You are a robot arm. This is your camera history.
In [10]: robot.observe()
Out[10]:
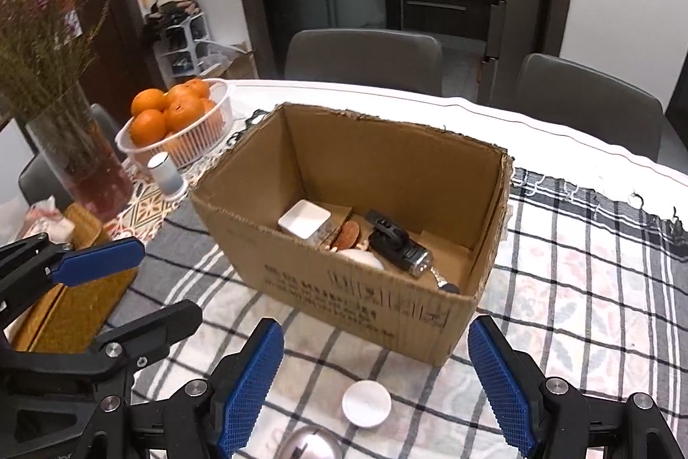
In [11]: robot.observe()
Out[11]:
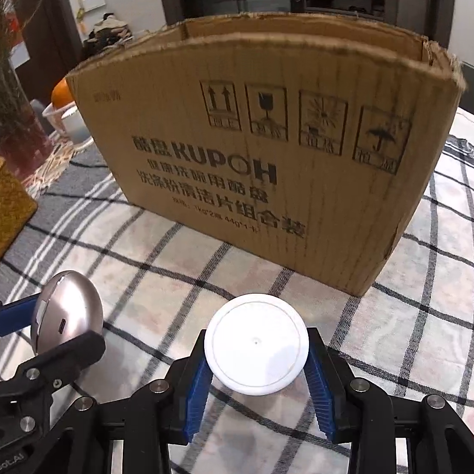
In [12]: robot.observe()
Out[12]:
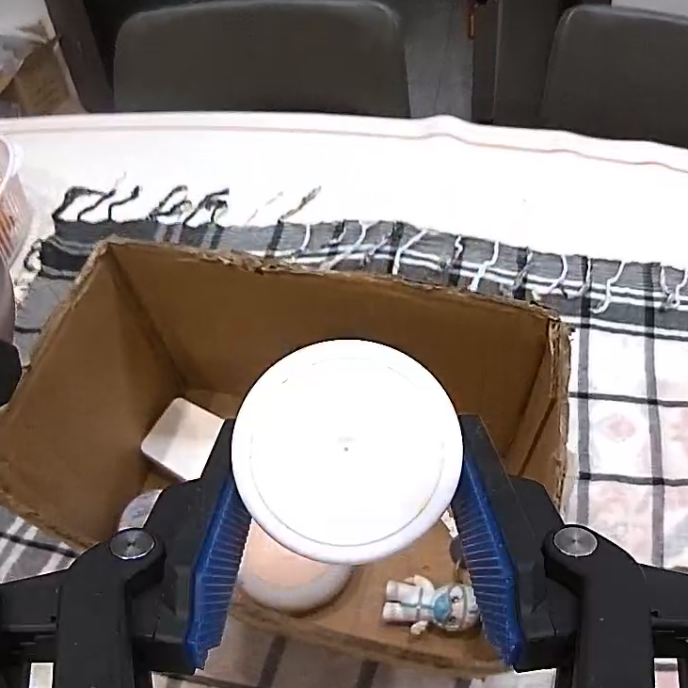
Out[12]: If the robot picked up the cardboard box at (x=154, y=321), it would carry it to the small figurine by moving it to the right in the frame.
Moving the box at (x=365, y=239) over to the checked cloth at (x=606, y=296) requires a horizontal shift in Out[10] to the right.
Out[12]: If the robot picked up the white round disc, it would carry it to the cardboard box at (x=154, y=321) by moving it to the left in the frame.
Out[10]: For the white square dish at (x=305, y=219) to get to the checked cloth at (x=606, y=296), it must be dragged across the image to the right.
